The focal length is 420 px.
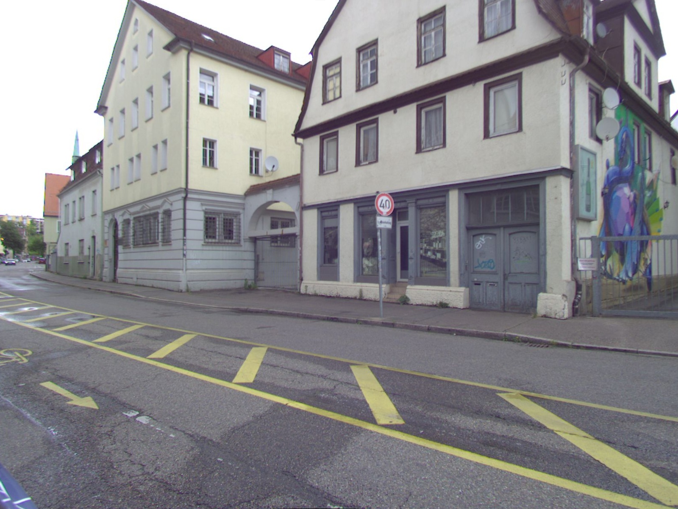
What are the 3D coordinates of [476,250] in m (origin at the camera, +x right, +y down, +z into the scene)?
(4.02, -0.11, 12.55)

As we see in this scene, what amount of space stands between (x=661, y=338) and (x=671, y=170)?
1424cm

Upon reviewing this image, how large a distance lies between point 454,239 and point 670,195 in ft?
40.3

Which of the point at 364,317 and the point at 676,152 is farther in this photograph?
the point at 676,152

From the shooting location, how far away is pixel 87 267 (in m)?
29.8

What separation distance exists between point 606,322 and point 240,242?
15.6m

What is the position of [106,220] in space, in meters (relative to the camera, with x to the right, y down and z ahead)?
(-15.07, -2.12, 26.80)

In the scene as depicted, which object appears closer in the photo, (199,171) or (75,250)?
(199,171)

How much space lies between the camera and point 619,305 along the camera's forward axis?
1312 cm

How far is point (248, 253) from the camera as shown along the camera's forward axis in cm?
2076

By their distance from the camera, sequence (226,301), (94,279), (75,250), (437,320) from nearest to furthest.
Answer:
(437,320) → (226,301) → (94,279) → (75,250)

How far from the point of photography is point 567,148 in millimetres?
10979

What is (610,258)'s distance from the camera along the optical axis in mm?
13032

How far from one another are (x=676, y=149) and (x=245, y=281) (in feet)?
68.2

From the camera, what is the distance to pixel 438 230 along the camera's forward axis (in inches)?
528

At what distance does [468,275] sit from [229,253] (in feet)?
39.3

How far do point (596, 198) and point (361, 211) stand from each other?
285 inches

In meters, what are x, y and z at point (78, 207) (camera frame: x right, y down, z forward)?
(-20.46, -3.61, 32.35)

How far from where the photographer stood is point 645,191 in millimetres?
15720

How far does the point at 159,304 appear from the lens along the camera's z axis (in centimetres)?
1526

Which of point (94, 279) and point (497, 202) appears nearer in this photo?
point (497, 202)

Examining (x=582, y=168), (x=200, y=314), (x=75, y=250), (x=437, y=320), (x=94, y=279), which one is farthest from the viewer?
(x=75, y=250)

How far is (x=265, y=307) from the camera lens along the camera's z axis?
13503 mm
